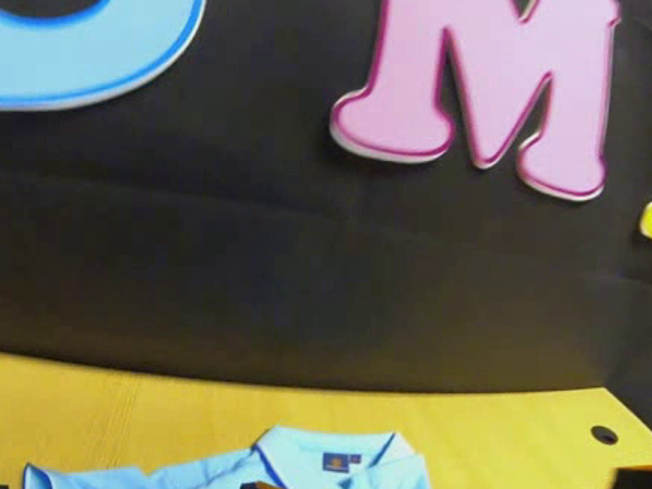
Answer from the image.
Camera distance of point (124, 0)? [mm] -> 306 millimeters
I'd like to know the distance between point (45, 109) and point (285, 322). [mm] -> 327 millimeters
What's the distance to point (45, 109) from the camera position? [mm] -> 319 millimeters
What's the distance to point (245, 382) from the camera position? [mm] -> 531 millimeters
